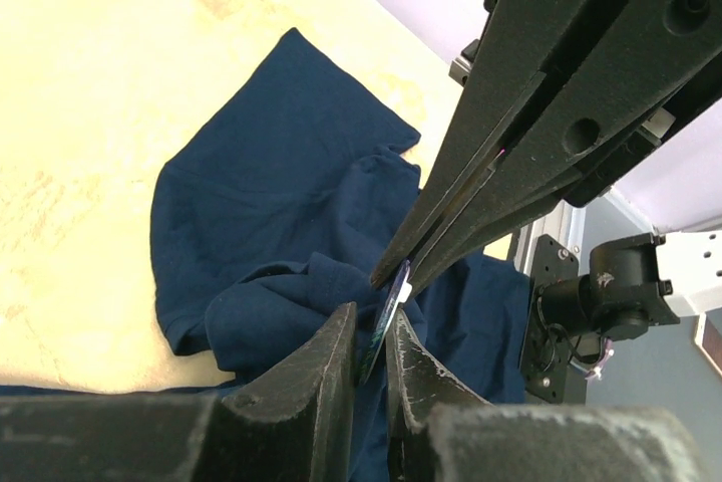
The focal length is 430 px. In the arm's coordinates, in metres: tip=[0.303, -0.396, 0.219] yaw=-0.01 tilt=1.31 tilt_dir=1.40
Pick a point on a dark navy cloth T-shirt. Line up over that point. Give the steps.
Dark navy cloth T-shirt: pixel (286, 190)
Going straight down, the gripper lands at: (237, 380)
Gap right in the picture ≈ 0.016 m
Gap up in the picture ≈ 0.159 m
Picture right, in the arm's axes = (cos(yaw), sin(yaw)) = (cos(-0.01), sin(-0.01)) = (1.000, -0.010)
Picture up, in the arm's axes = (-sin(yaw), cos(yaw)) = (0.010, 1.000)
Move = gap right × picture right + gap up × picture up = 0.016 × (1.000, -0.010) + 0.159 × (0.010, 1.000) = (0.018, 0.159) m
Goal = tip + move = (0.303, -0.396) + (0.018, 0.159) = (0.321, -0.237) m
Distance to move = √(0.018² + 0.159²) = 0.160 m
Lined up already (within 0.02 m)? 0.160 ≥ 0.02, so no
